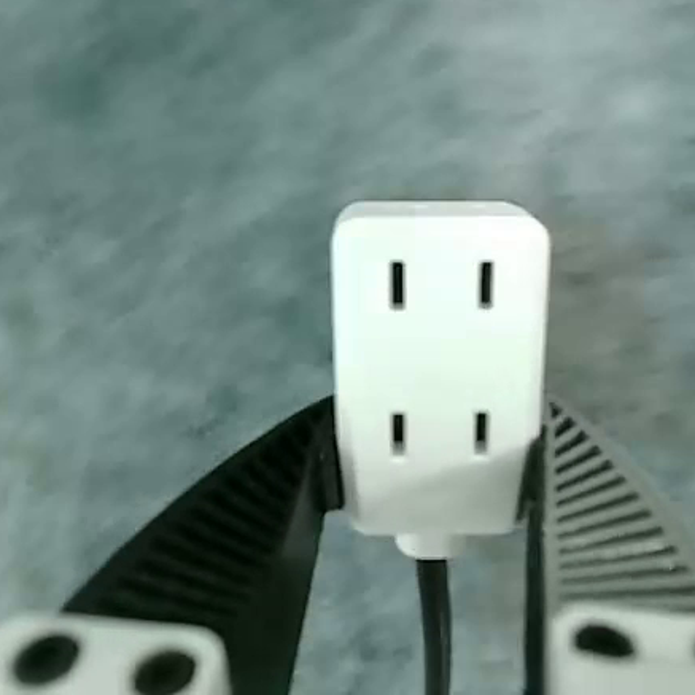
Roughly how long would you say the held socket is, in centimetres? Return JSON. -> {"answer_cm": 5.8}
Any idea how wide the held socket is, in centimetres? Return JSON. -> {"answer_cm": 3.1}
